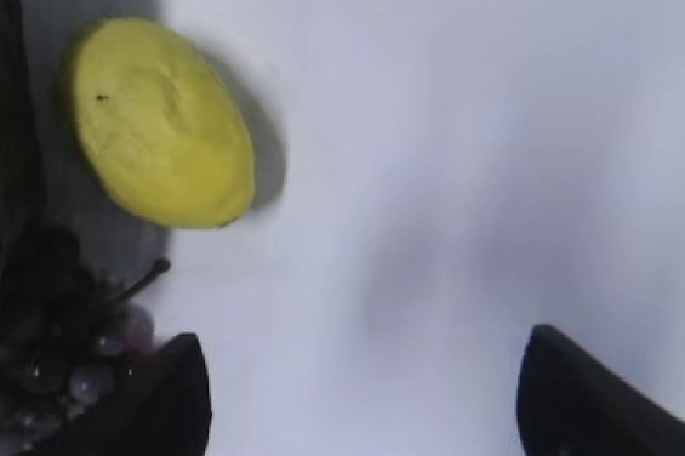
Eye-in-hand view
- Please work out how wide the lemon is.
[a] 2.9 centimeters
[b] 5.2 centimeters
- b
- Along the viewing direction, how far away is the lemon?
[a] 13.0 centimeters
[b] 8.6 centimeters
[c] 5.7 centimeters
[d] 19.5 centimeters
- d
